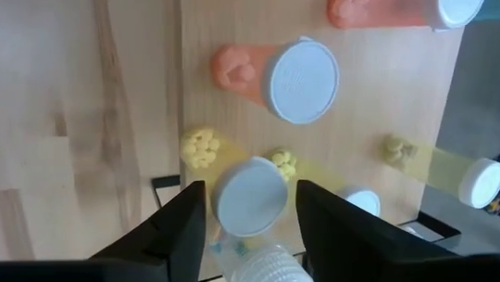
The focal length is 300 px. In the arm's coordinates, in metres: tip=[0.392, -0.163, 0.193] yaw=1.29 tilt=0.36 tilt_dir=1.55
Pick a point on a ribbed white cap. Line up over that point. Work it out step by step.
Ribbed white cap: pixel (251, 198)
Going straight down, the gripper lands at: (258, 198)
Offset right in the picture ~ -0.006 m
Offset up in the picture ~ 0.003 m
Picture right, in the arm's axes = (cos(yaw), sin(yaw)) = (cos(1.29), sin(1.29)) = (0.277, 0.961)
Picture up, in the arm's axes = (-sin(yaw), cos(yaw)) = (-0.961, 0.277)
Move = offset right * picture right + offset up * picture up = -0.006 * (0.277, 0.961) + 0.003 * (-0.961, 0.277) = (-0.005, -0.005) m
New position = tip + move = (0.392, -0.163) + (-0.005, -0.005) = (0.387, -0.168) m
Length of the move = sqrt((-0.005)**2 + (-0.005)**2) = 0.007 m
Already lined up (within 0.02 m)? 0.007 < 0.02, so yes
